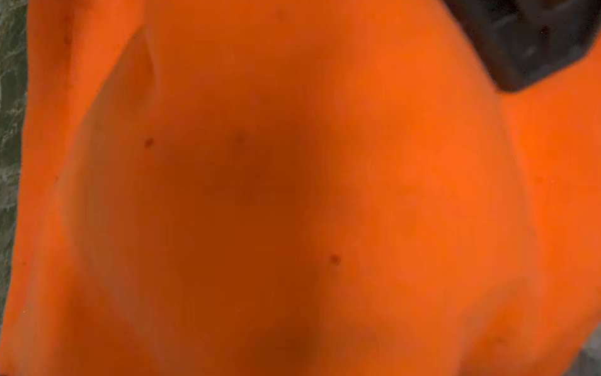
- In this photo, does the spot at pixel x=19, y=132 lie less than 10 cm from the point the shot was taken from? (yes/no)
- No.
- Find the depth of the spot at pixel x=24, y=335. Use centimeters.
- Close to 9 cm.
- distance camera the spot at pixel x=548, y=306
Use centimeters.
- Close to 10 cm.
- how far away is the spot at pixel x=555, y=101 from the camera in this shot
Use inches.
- Depth: 4 in.
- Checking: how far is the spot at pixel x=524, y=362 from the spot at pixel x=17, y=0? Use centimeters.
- Close to 20 cm.
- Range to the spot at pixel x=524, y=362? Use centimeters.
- I'd say 10 cm.
